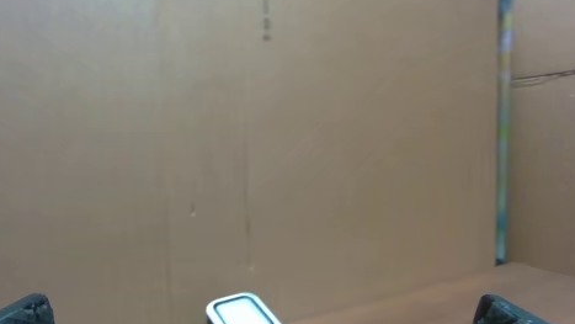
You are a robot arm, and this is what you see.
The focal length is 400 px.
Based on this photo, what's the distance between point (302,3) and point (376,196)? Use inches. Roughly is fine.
16 in
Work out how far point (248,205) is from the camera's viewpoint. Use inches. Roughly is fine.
27 in
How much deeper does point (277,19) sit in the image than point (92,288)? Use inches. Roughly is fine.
6 in
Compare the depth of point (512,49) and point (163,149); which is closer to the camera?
Point (163,149)
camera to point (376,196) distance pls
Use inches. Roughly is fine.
33 in
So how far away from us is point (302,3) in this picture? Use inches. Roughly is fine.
29 in
